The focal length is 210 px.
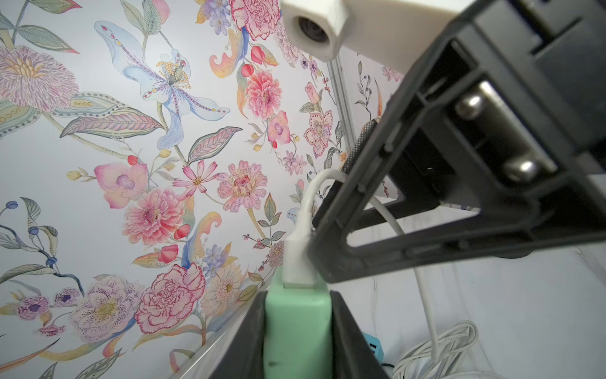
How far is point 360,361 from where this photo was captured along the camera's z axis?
5.9 centimetres

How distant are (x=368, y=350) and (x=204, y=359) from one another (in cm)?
62.4

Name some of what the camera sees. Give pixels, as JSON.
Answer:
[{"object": "white USB plug", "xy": [296, 262]}]

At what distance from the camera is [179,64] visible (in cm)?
47.9

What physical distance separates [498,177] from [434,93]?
30 mm

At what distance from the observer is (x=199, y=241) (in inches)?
21.17

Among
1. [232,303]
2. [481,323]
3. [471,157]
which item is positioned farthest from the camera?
[232,303]

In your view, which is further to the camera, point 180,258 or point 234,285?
point 234,285

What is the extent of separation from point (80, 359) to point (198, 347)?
0.761 feet

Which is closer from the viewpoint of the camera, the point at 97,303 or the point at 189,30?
the point at 97,303

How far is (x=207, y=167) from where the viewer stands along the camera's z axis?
0.54 metres

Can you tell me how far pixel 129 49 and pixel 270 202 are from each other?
0.46 meters

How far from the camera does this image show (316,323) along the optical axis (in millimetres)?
70

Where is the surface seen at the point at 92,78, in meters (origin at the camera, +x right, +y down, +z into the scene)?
(-0.384, -0.184, 0.391)

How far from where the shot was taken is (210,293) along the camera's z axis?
0.57m

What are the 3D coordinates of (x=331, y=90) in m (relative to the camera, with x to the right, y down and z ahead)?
(0.121, -0.337, 0.811)

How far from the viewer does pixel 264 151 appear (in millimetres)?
642

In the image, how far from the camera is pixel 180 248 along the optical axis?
51.0 cm
